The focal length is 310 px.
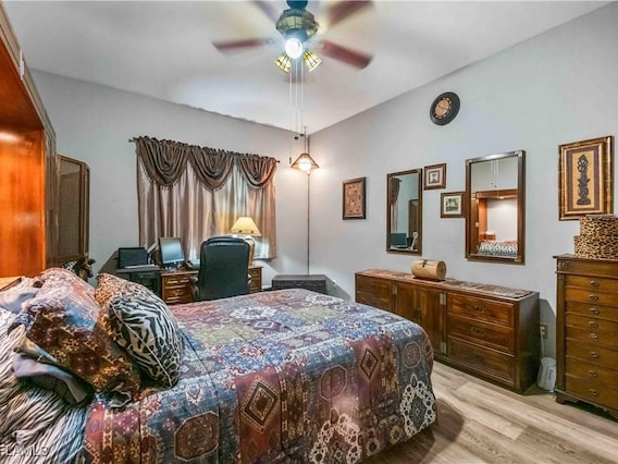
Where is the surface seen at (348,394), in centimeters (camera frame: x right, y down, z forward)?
(21, 85, 160)

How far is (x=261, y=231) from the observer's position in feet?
16.3

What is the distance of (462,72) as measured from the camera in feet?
10.5

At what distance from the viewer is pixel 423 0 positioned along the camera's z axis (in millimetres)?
2183

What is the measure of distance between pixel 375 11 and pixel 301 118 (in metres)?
2.49

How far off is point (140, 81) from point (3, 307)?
307 centimetres

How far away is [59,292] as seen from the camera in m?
1.33

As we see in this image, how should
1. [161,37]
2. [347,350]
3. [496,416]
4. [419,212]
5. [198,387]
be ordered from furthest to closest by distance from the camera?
1. [419,212]
2. [161,37]
3. [496,416]
4. [347,350]
5. [198,387]

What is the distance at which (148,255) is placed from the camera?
12.8 feet

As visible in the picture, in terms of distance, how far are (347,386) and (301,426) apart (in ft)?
0.98

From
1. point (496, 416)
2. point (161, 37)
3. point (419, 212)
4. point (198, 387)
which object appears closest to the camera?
point (198, 387)

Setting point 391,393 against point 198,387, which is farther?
point 391,393

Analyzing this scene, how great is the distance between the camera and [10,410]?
3.42 ft

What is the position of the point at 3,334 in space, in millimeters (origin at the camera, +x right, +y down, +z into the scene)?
(-1115, 377, 1168)

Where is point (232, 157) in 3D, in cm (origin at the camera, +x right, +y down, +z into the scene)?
(-114, -112, 463)

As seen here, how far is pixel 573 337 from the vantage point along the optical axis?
7.14ft

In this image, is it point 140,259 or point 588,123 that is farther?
point 140,259

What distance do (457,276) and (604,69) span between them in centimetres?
212

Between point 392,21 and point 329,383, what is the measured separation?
8.66 feet

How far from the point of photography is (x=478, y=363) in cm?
266

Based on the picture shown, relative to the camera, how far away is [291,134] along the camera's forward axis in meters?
5.31

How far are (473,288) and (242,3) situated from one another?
304 centimetres

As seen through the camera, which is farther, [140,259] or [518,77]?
[140,259]
